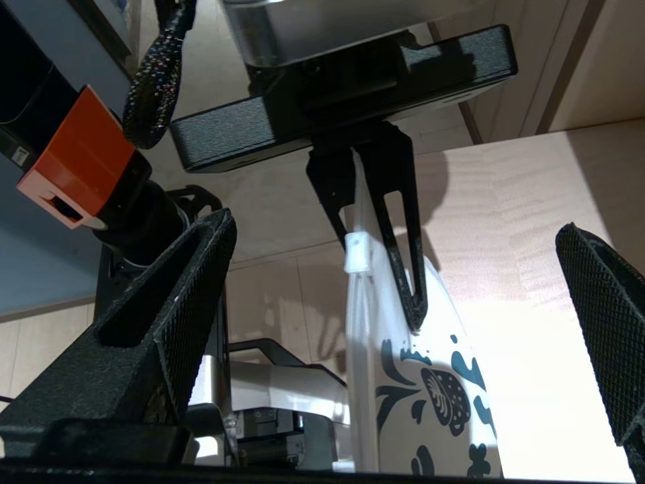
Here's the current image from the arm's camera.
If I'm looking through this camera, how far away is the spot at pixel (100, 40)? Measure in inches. ~58.1 inches
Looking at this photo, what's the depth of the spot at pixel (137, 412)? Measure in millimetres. ~71 millimetres
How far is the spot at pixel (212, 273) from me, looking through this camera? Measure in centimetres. ~10.3 centimetres
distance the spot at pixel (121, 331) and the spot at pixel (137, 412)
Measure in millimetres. ~16 millimetres
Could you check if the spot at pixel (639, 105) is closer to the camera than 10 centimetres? no
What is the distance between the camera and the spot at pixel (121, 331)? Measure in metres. ~0.081 metres
